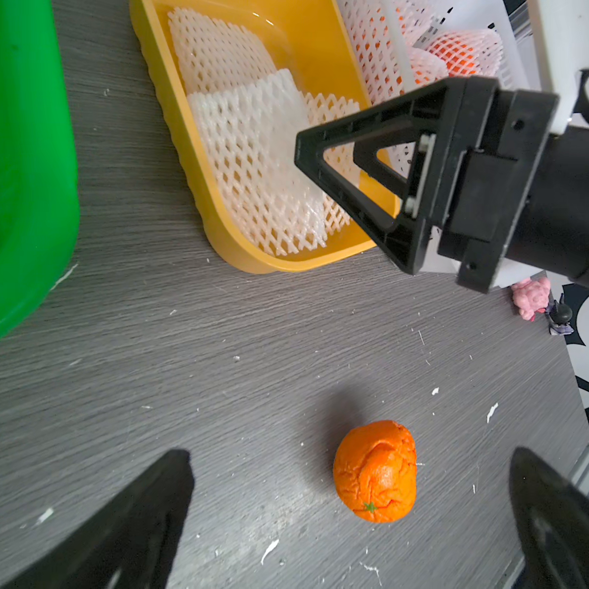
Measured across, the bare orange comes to 6.2 cm.
